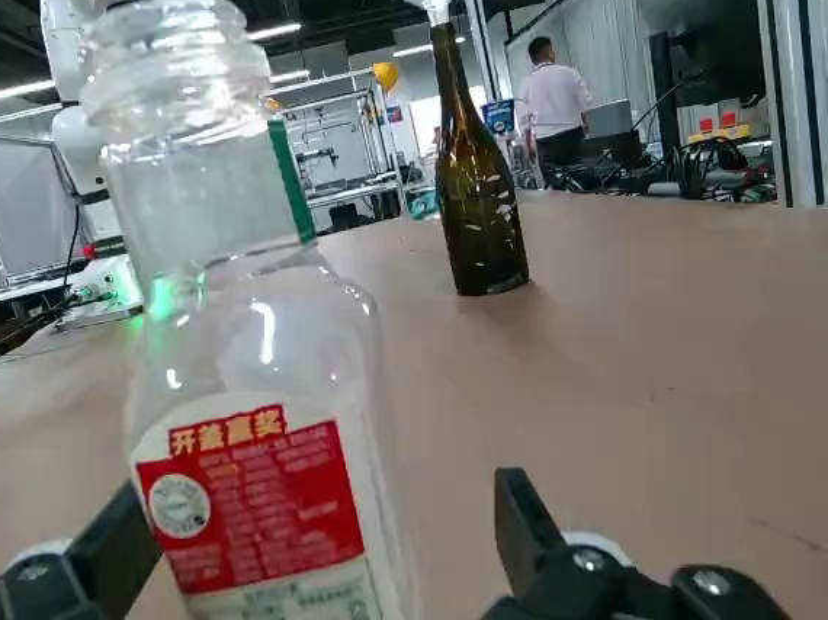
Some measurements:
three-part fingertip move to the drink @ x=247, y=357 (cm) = left by 1.0; up by 4.8; back by 5.9
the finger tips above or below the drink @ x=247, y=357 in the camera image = below
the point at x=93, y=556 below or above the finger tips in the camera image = below
